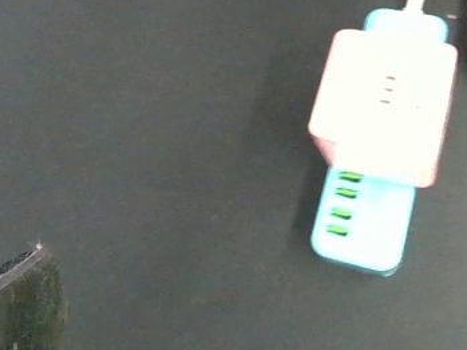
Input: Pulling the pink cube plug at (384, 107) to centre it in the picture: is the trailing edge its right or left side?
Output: right
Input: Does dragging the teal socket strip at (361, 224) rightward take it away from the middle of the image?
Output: yes
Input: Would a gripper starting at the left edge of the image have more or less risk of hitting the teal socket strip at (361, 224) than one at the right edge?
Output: less
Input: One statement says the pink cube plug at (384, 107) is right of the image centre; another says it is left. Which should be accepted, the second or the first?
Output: the first
